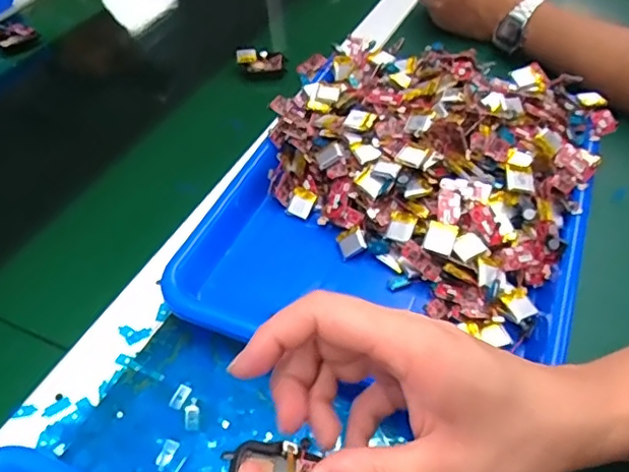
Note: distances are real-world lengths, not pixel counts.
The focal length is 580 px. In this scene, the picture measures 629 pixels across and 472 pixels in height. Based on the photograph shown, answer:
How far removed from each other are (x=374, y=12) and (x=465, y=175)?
60.6 cm

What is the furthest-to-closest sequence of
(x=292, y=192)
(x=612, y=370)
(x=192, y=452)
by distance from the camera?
(x=292, y=192), (x=192, y=452), (x=612, y=370)

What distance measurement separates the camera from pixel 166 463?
0.322 m

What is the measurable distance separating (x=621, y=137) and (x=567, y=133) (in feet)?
0.367

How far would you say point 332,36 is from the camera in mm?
1237

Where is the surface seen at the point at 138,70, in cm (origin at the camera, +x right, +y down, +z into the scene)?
(-39.9, -37.5, 132.7)

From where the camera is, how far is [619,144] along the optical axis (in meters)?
0.527

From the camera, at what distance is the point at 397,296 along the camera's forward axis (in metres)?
0.391

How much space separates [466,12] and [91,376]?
1.623ft

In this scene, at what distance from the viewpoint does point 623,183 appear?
48.9 centimetres

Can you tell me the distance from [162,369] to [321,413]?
0.470 ft

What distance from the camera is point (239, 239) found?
1.401 ft

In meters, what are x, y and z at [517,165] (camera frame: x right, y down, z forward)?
(0.147, -0.051, 0.419)

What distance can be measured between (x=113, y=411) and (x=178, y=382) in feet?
0.132

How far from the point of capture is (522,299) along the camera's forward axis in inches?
14.60

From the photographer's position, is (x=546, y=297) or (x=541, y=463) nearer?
(x=541, y=463)

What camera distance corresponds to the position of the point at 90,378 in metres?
0.360

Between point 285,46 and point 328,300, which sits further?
point 285,46

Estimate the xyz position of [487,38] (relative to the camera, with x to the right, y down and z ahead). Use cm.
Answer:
(18.1, -20.7, 60.7)

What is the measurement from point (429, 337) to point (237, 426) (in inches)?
6.34

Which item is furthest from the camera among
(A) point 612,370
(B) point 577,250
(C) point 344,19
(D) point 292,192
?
(C) point 344,19

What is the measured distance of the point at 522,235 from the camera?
400 mm
